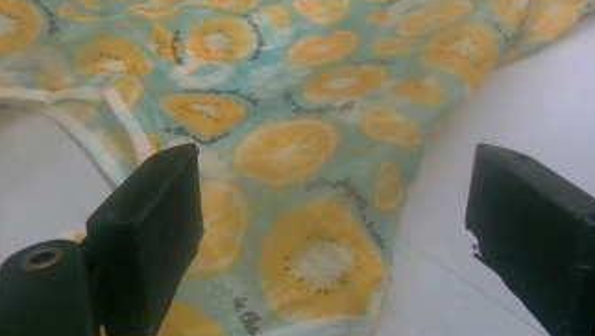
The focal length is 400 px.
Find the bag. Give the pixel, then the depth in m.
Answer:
(315, 45), 0.289 m

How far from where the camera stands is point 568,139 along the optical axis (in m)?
0.24

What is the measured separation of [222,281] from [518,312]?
0.409 feet

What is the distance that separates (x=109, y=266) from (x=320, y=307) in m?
0.10

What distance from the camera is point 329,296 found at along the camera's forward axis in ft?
0.50

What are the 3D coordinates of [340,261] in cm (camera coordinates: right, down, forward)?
(1.7, 3.6, 15.9)

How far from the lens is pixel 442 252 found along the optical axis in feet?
0.63

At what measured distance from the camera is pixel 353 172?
180 millimetres

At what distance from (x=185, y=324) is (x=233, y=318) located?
16 millimetres

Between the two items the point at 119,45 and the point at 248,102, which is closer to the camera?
the point at 248,102

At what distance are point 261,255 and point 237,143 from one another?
6.7 cm

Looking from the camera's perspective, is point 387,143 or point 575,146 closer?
point 387,143

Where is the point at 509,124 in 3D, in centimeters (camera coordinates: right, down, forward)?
(13.2, -2.7, 24.8)

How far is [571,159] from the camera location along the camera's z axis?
0.749ft

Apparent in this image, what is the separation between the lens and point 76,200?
0.21 metres

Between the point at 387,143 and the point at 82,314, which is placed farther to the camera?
the point at 387,143

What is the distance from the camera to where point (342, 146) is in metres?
0.19

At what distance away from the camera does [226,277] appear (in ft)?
0.49
